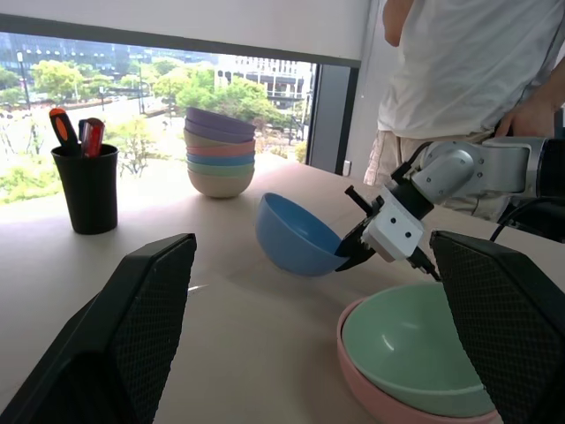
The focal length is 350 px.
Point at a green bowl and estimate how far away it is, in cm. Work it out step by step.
Pixel: (208, 170)
Endpoints: (188, 168), (252, 170)
Apparent size = √((252 - 188)² + (170 - 168)²) = 64 px
Real size ≈ 12.0 cm
Depth = focal length · real size / apparent size = 350 · 12.0 / 64 = 65.6 cm
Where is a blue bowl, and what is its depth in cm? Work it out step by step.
Pixel: (301, 245)
Endpoints: (258, 212), (334, 269)
Apparent size = √((334 - 258)² + (269 - 212)²) = 95 px
Real size ≈ 10.8 cm
Depth = focal length · real size / apparent size = 350 · 10.8 / 95 = 39.8 cm
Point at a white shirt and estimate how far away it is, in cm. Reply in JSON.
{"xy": [475, 56], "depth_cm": 83.9}
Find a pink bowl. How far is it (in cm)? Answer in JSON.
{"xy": [389, 411], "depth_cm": 22.6}
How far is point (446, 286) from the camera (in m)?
0.096
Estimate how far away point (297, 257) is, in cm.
37.7
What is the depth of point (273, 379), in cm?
29.2
